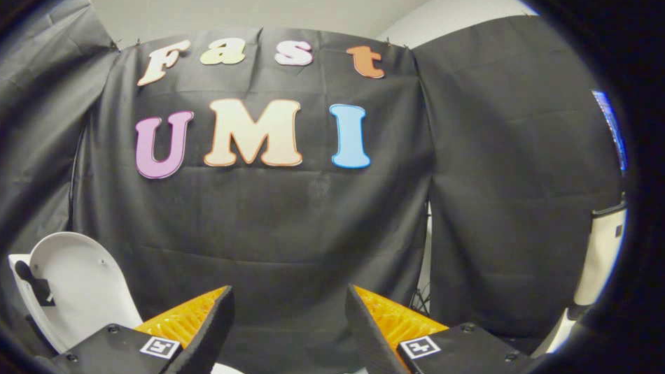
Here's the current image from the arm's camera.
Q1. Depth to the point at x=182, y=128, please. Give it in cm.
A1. I'd say 70.4 cm.

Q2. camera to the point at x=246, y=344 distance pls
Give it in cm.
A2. That's 62.5 cm.

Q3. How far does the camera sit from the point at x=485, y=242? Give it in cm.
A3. 68.0 cm from the camera.

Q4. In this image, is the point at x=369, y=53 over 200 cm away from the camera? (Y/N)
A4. N.

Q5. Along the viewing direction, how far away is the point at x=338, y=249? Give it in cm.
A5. Depth: 76.2 cm.

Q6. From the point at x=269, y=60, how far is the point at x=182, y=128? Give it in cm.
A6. About 49.9 cm apart.

